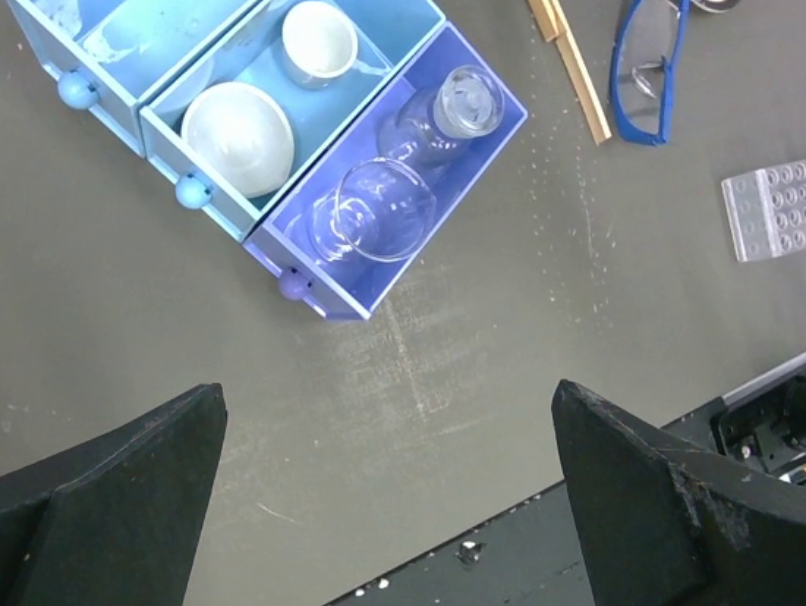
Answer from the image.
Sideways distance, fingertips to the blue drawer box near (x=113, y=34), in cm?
left 16.1 centimetres
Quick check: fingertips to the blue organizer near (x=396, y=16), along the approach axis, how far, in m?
approximately 0.293 metres
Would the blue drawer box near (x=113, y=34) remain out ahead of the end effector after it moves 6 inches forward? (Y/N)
Y
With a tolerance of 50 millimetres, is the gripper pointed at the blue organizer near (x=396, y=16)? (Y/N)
Y
